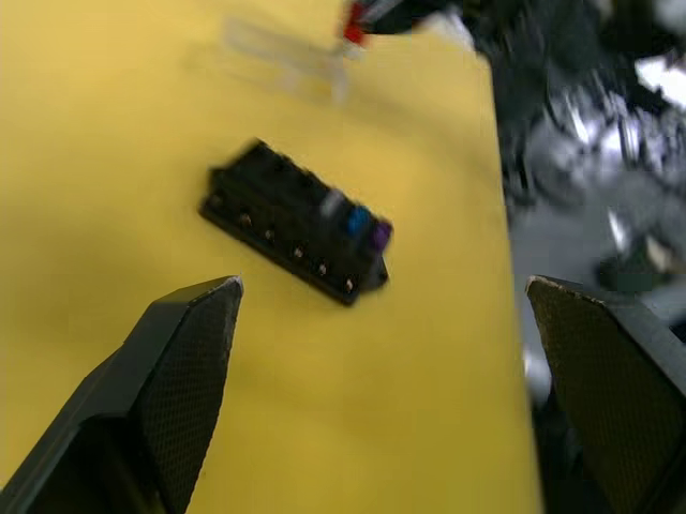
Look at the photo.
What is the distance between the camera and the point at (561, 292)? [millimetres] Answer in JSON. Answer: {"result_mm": 88}
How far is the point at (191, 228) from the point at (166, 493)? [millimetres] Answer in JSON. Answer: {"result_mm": 177}
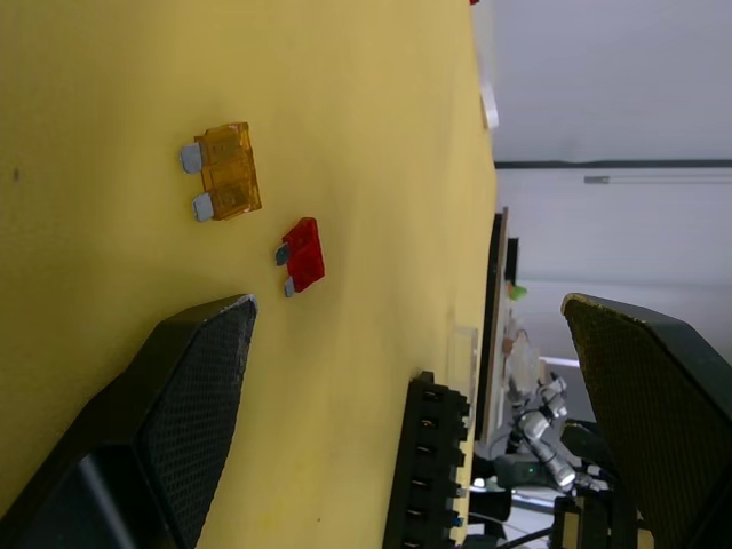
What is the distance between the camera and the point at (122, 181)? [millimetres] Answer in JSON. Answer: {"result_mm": 73}
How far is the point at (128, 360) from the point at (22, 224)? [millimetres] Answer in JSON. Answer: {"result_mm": 26}
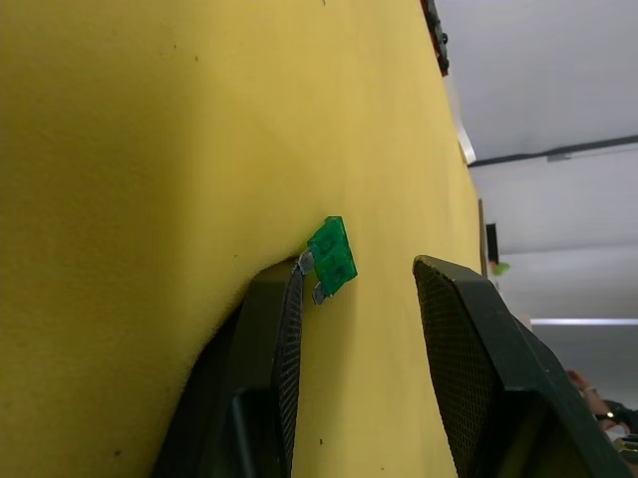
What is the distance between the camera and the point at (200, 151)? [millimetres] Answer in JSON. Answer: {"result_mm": 75}
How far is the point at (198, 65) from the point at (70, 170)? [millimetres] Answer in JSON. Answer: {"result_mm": 35}
